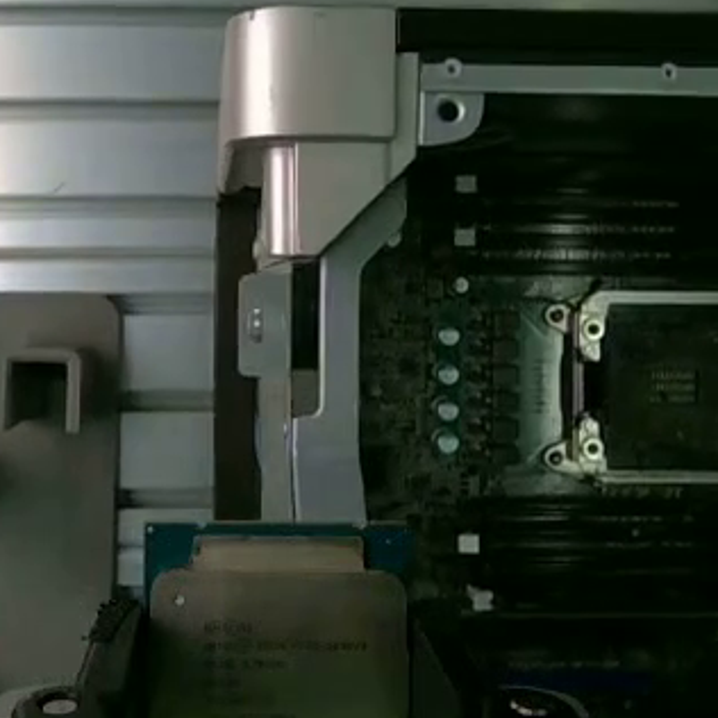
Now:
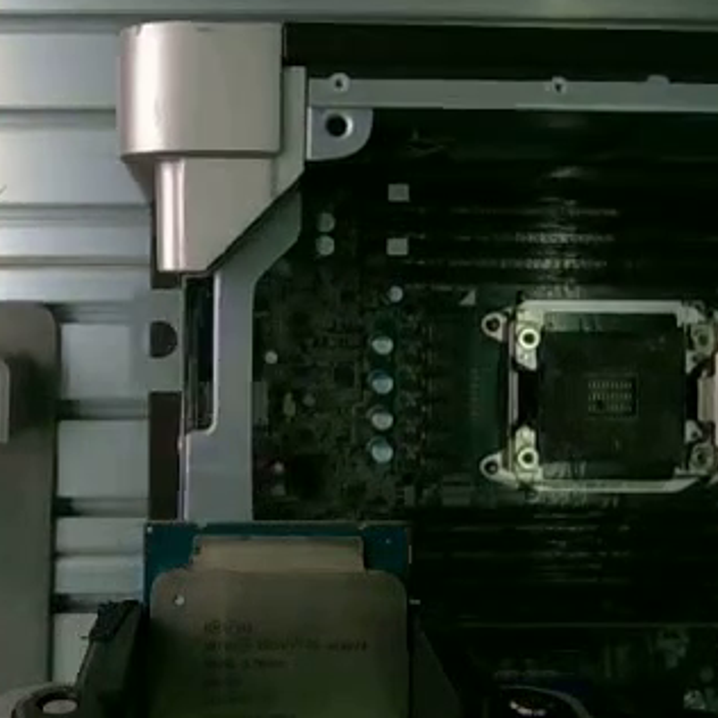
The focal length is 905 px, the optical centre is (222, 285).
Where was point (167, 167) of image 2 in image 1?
[277, 152]
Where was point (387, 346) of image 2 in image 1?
[453, 337]
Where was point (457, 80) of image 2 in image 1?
[568, 66]
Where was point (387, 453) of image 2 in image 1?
[453, 443]
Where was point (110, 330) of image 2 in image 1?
[173, 321]
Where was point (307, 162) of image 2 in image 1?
[419, 147]
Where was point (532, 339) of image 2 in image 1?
[597, 330]
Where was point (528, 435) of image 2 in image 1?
[591, 426]
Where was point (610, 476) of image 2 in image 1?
[673, 466]
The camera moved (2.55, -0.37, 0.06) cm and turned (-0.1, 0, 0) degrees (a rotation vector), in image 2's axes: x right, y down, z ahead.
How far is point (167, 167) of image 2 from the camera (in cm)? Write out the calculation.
Match in image 1: (277, 152)
Lens distortion: small
With the camera's turn undone = (277, 152) rotated by (0.1, 0, 0) degrees = (277, 150)
Parallax in x = 277 - 167 = 110 px
Pixels from centre = 277 - 222 = 55 px
Depth = (focal length * move right - pixels from centre * move ahead) / parallax = (905 * 2.55 - 55 * 0.06) / 110 = (2307.75 - 3.3) / 110 = 2304.45 / 110 = 20.9 cm
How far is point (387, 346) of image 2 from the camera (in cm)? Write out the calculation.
Match in image 1: (453, 337)
Lens distortion: small
With the camera's turn undone = (453, 337) rotated by (0.1, 0, 0) degrees = (453, 335)
Parallax in x = 453 - 387 = 66 px
Pixels from centre = 453 - 222 = 231 px
Depth = (focal length * move right - pixels from centre * move ahead) / parallax = (905 * 2.55 - 231 * 0.06) / 66 = (2307.75 - 13.86) / 66 = 2293.89 / 66 = 34.8 cm
